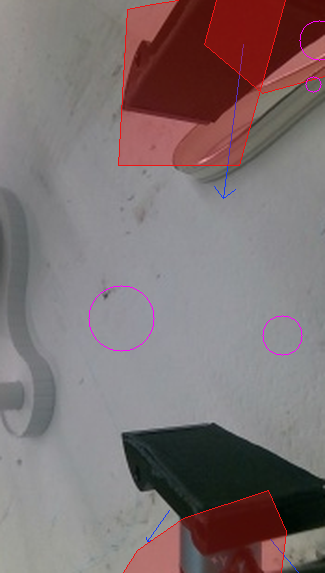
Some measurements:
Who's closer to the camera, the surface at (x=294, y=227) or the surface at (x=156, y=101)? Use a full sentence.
Of the surface at (x=294, y=227) and the surface at (x=156, y=101), the camera is closer to the surface at (x=156, y=101).
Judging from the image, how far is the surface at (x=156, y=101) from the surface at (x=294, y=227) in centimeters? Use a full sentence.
The surface at (x=294, y=227) lies at a distance from the surface at (x=156, y=101) of about 8.7 cm.
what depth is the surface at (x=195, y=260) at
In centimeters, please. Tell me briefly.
The surface at (x=195, y=260) is at a depth of 19.9 cm.
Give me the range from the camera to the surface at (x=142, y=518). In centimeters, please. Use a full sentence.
Along the camera's viewing axis, the surface at (x=142, y=518) is 20.1 cm out.
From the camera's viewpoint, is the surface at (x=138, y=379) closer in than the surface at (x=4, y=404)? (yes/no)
yes
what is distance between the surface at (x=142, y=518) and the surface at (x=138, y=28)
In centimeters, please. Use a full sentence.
The surface at (x=138, y=28) lies at a distance from the surface at (x=142, y=518) of about 28.6 cm.
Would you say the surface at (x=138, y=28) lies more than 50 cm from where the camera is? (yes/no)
no
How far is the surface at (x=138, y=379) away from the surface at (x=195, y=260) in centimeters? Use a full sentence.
Between the surface at (x=138, y=379) and the surface at (x=195, y=260), the distance is 7.2 cm.
